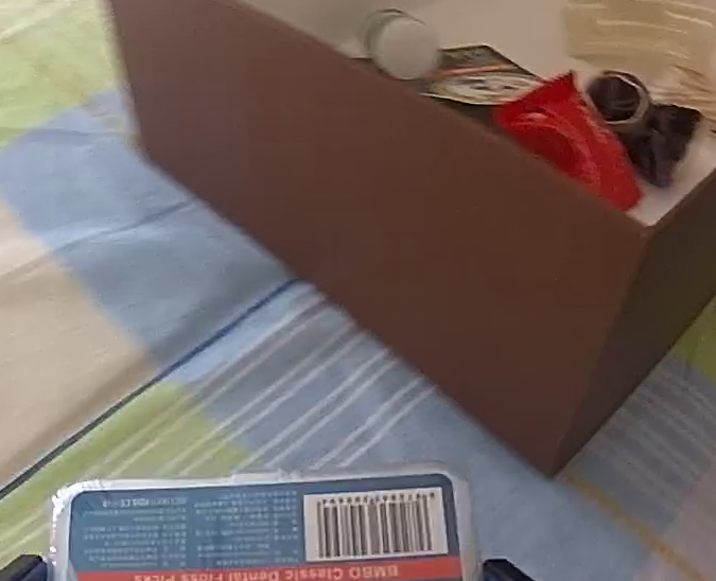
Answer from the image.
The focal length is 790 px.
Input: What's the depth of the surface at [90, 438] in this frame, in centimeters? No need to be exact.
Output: approx. 27 centimeters
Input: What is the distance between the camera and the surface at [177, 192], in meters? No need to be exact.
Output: approx. 0.35 meters
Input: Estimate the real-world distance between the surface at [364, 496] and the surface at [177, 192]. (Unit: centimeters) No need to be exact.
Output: approx. 24 centimeters
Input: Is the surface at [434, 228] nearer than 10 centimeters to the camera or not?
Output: nope
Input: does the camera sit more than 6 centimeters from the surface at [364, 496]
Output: yep
